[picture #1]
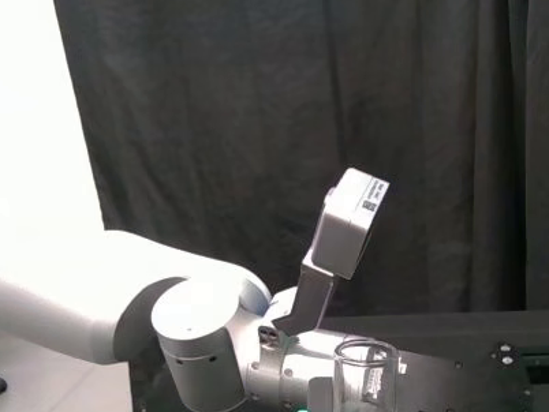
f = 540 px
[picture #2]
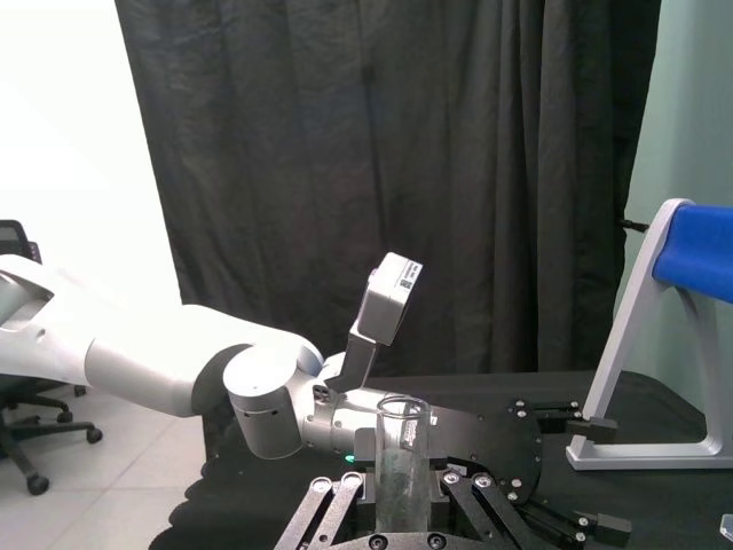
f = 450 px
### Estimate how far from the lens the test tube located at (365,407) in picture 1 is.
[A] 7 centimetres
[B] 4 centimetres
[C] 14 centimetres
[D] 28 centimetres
C

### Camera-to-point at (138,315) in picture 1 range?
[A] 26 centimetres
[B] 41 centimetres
B

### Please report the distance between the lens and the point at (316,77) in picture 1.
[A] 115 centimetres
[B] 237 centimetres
A

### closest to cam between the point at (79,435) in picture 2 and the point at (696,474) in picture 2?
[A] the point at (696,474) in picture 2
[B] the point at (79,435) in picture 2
A

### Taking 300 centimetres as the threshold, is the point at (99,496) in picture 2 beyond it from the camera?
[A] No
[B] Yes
A

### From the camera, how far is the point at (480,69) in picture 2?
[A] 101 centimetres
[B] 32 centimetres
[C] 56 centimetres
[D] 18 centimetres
A

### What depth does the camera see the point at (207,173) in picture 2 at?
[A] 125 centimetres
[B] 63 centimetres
A

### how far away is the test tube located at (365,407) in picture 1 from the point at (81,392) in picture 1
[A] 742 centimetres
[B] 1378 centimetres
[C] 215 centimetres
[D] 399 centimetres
C

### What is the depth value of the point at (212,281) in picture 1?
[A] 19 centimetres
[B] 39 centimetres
B

